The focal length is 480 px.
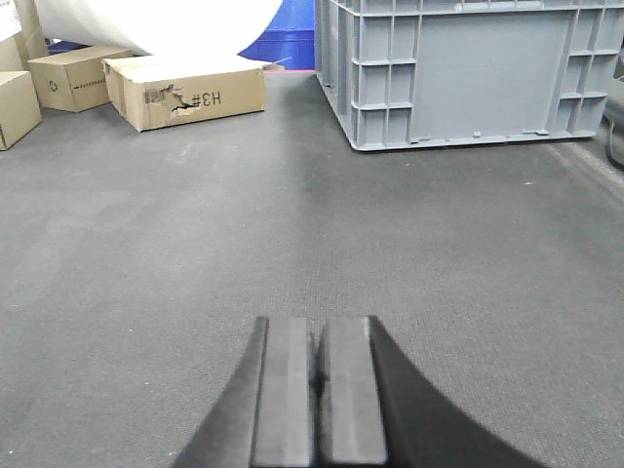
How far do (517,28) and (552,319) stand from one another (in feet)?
1.50

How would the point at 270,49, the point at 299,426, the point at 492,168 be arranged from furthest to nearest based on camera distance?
1. the point at 270,49
2. the point at 492,168
3. the point at 299,426

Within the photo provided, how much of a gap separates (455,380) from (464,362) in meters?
0.02

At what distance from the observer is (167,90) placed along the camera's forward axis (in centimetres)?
87.3

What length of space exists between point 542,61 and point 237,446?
30.69 inches

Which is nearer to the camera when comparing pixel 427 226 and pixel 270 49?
pixel 427 226

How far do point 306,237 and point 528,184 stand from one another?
32.4 cm

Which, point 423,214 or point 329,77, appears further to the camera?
point 329,77

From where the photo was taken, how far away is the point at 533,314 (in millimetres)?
421

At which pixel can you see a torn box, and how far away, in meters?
(184, 91), 0.890 meters

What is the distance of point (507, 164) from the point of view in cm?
71.4

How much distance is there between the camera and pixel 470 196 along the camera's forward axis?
62.8 cm

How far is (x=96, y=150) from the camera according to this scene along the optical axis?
0.81m

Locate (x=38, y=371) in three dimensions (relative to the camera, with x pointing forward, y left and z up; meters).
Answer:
(0.377, 0.214, -0.121)

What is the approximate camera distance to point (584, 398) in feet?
1.12

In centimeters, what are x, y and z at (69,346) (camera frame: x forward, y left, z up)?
(40.1, 20.2, -10.8)

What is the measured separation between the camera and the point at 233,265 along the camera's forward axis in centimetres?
50.0

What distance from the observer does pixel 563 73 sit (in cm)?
72.5
